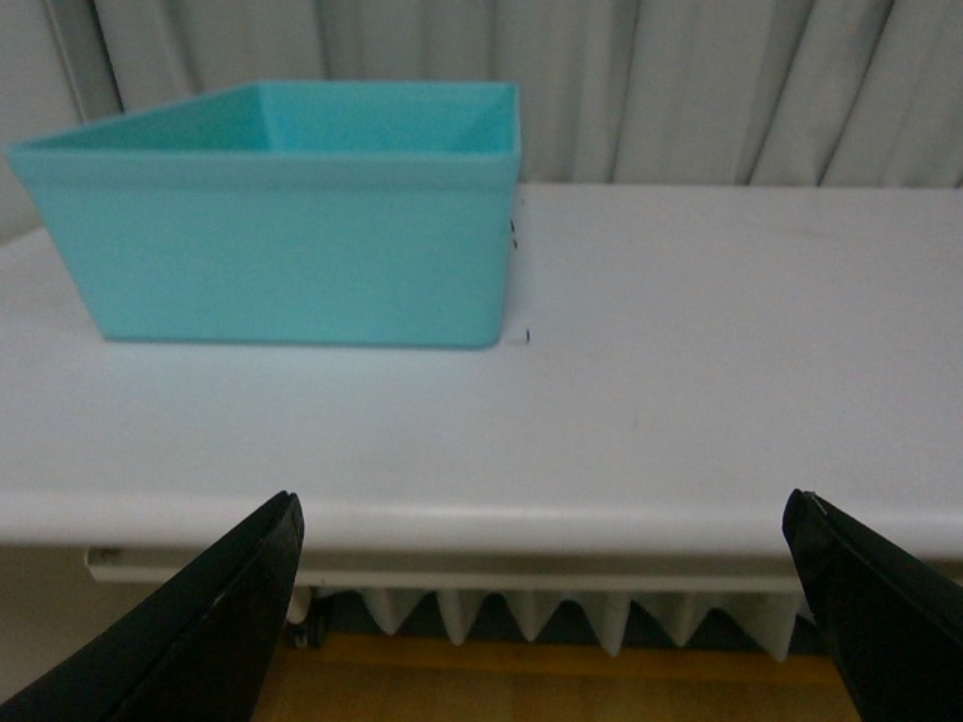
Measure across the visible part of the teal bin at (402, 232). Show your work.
Physical span: about 25.4 cm
Opposite edges: (39, 211), (508, 215)
Span in pixels = sqrt((508 - 39)^2 + (215 - 211)^2) = 469 px
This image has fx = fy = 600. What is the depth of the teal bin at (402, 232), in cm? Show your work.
Depth = focal length * physical span / span in pixels = 600 * 25.4 / 469 = 32.5 cm
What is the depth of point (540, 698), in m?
0.87
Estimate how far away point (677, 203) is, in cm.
61.3
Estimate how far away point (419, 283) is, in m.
0.34
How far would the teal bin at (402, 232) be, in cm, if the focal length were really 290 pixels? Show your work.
Depth = focal length * physical span / span in pixels = 290 * 25.4 / 469 = 15.7 cm
